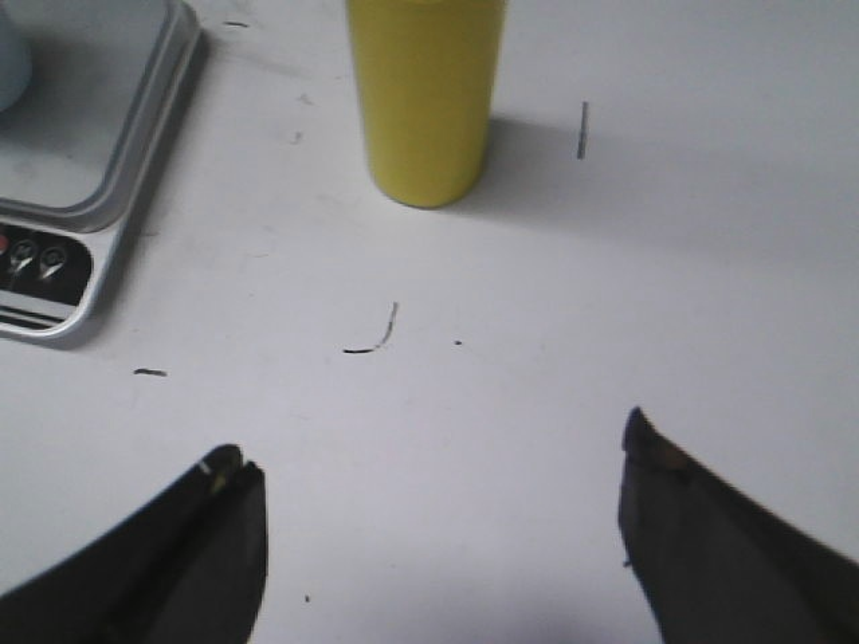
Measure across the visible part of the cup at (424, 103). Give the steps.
Actual span: about 5.5 cm
Opposite edges: (361, 103), (489, 103)
Span in pixels = 489 - 361 = 128 px
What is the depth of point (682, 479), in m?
0.093
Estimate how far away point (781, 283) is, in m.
0.344
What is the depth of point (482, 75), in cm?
26.4
